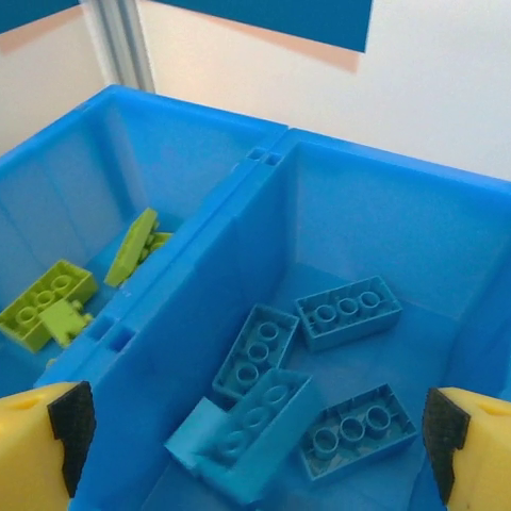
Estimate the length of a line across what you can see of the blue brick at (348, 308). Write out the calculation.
Actual size ≈ 3.5 cm
Edge pixels: (342, 286), (357, 338)
Size in the image = √((357 − 342)² + (338 − 286)²) = 54 px
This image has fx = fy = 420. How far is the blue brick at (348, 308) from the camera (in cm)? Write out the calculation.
Depth = focal length × actual size ÷ size in the image = 420 × 3.5 ÷ 54 = 27.2 cm
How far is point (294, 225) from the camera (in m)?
0.29
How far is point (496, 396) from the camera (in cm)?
14.9
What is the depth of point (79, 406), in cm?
8.8
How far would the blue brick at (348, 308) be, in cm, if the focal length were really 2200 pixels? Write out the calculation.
Depth = focal length × actual size ÷ size in the image = 2200 × 3.5 ÷ 54 = 142.6 cm
